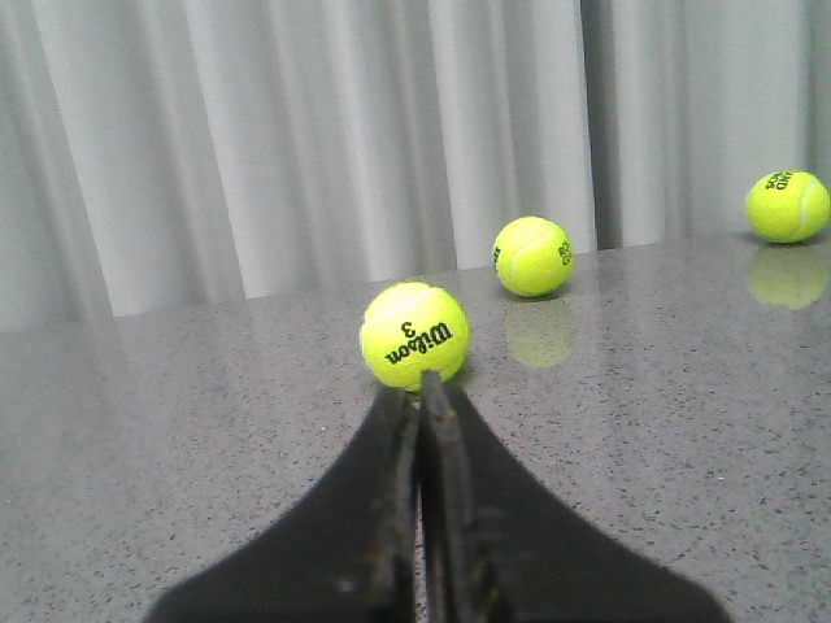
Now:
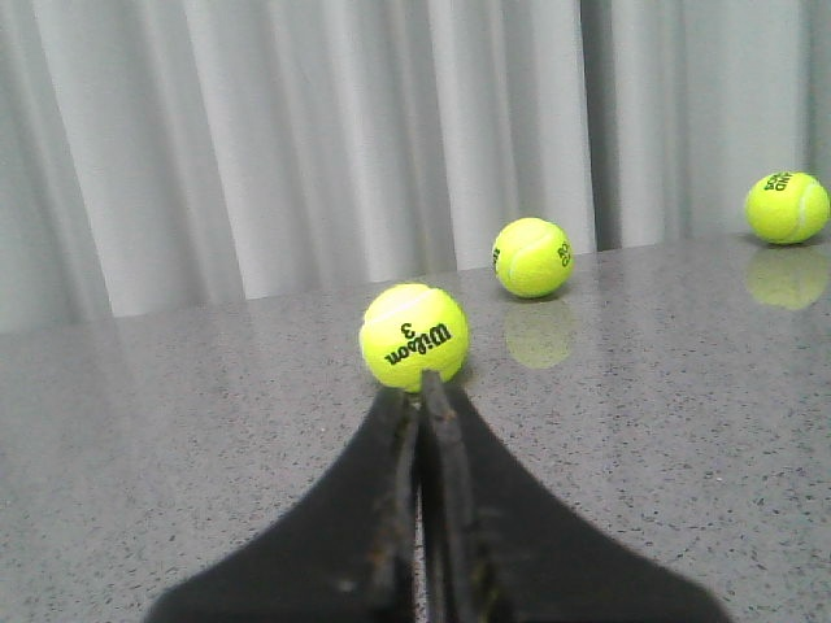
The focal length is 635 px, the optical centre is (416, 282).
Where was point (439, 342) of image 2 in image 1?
[440, 340]
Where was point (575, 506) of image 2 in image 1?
[576, 506]
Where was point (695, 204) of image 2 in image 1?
[695, 203]
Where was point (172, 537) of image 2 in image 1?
[172, 537]
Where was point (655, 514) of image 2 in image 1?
[656, 513]
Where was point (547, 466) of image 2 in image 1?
[548, 465]
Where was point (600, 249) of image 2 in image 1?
[601, 248]
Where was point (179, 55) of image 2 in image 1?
[179, 53]
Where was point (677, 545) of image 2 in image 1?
[678, 545]
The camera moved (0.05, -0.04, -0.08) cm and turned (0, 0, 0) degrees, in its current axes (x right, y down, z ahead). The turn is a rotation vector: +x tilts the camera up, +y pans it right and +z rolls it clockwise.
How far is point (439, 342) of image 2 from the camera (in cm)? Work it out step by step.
Same point in image 1: (440, 340)
Lens distortion: small
Without the rotation = (440, 340) rotated by (0, 0, 0) degrees = (440, 340)
Parallax in y = 340 - 342 = -2 px, too small to triangulate
Depth by eye ≈ 37.2 cm
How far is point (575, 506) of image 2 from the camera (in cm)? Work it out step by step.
Same point in image 1: (576, 506)
Lens distortion: small
Without the rotation = (576, 506) rotated by (0, 0, 0) degrees = (576, 506)
Parallax in x = 576 - 575 = 1 px, too small to triangulate
Depth by eye ≈ 27.0 cm
